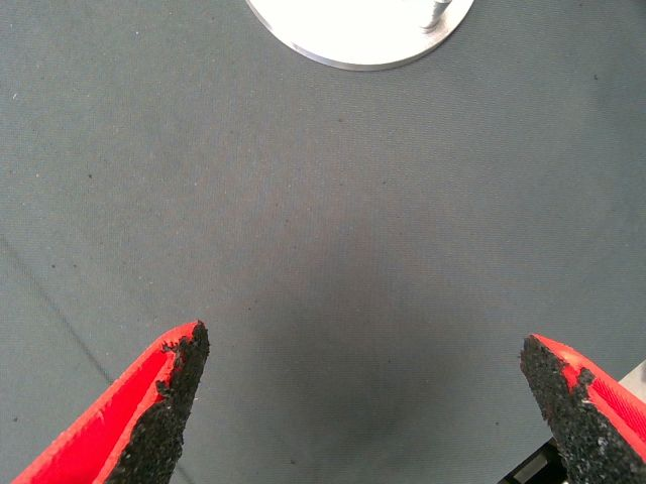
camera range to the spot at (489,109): 0.211 metres
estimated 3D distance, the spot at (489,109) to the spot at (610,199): 0.087 metres
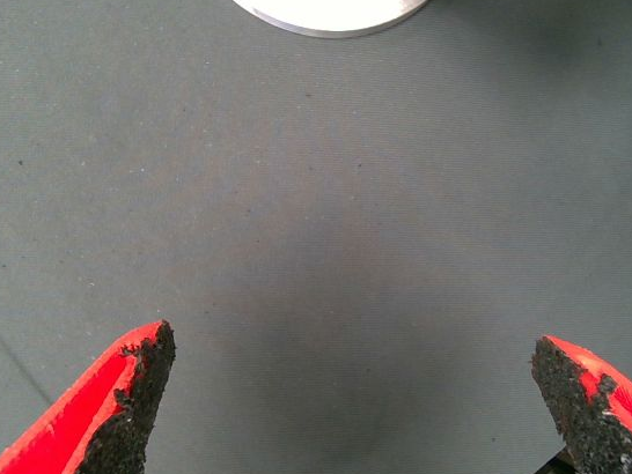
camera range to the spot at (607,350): 0.220 metres
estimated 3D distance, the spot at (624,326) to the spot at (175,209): 0.221 metres
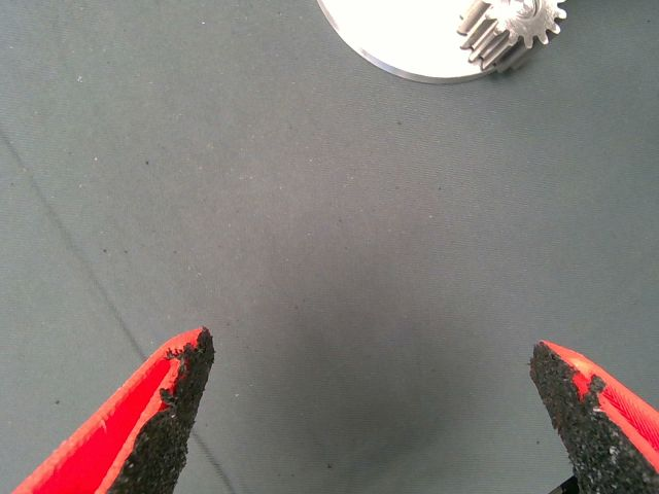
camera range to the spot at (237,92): 0.193 metres
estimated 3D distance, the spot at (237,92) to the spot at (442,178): 0.110 metres
